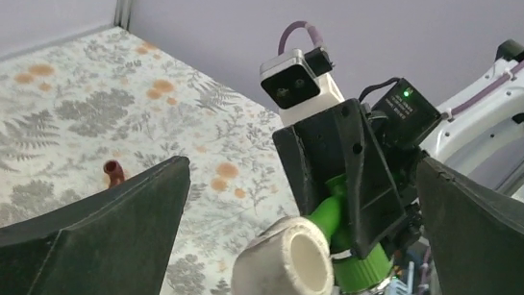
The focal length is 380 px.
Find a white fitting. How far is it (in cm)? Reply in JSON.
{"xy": [283, 269], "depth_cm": 14.4}
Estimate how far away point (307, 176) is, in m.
0.284
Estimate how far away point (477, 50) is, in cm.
75.9
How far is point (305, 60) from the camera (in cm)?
31.0
